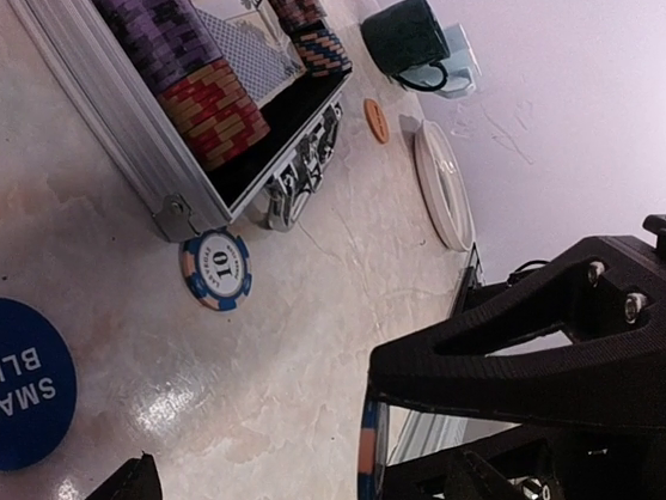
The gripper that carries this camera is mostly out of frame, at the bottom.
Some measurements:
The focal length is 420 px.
How should the TCP move vertically in its camera image, up or down, to point straight at the blue-edged chip near (x=217, y=257)?
up

How far does the hand have to reach forward to get level with the blue-edged chip near (x=217, y=257)?
10.2 centimeters

quick check: the blue-edged chip near (x=217, y=257) left or right of the tool tip
left

